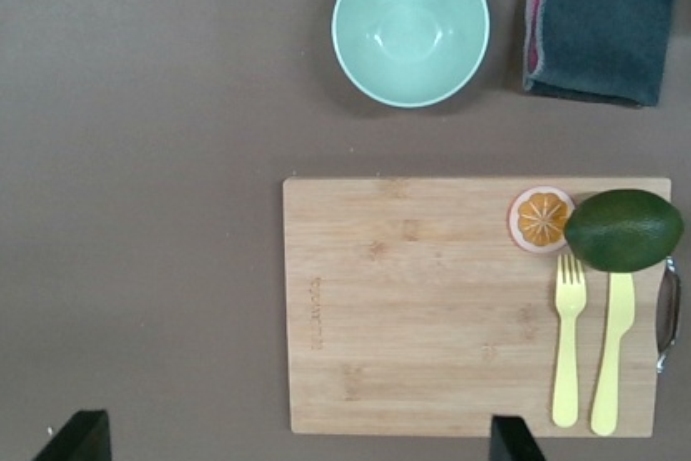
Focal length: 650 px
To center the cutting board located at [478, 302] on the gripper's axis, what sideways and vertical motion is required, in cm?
Right by 13 cm, down by 8 cm.

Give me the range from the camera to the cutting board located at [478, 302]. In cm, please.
Approximately 57 cm.

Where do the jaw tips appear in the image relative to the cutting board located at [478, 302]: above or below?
Below.

